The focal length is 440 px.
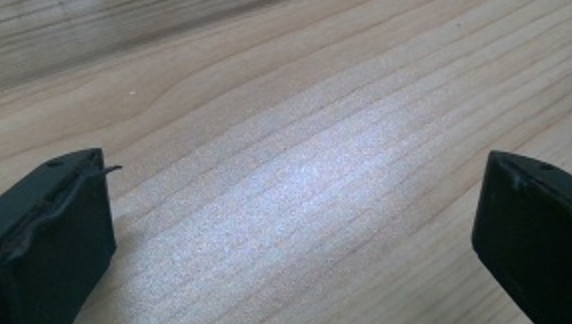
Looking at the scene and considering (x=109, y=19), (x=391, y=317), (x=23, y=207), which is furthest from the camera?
(x=109, y=19)

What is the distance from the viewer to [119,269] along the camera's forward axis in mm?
104

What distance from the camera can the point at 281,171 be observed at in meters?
0.125

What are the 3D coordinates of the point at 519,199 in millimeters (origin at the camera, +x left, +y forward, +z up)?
(-44, 84, -7)

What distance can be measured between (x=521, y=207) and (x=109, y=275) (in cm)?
9.2

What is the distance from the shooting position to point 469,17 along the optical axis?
6.83 inches

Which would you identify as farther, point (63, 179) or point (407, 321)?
point (407, 321)

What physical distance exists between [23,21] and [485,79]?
0.515 feet

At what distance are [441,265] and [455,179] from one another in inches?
1.14

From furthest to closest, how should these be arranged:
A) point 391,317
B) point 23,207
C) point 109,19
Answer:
point 109,19 > point 391,317 > point 23,207

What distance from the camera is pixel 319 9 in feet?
0.529

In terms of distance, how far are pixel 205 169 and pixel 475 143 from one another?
0.087m

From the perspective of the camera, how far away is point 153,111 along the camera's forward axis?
0.128 metres

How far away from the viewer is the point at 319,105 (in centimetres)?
13.9

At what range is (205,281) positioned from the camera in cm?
10.6

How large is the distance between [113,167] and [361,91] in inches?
3.20

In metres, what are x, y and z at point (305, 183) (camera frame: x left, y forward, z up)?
(-0.005, 0.124, -0.006)

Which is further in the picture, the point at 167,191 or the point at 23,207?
the point at 167,191

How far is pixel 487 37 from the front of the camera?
0.169 metres

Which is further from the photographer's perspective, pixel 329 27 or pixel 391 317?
pixel 329 27

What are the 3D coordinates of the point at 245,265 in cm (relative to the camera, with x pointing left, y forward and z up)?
(1.1, 11.0, -2.6)

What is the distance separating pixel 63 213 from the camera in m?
0.073
